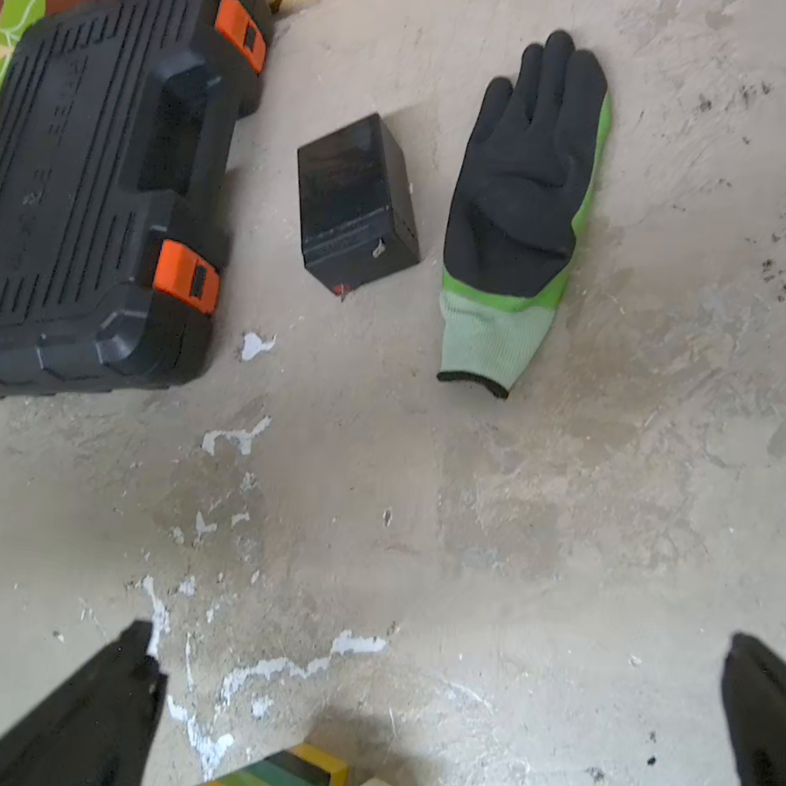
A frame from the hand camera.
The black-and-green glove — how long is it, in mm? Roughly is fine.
239
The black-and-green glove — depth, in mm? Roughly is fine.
395
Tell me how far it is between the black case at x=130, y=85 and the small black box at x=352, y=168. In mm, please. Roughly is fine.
232
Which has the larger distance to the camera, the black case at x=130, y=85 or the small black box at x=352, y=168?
black case
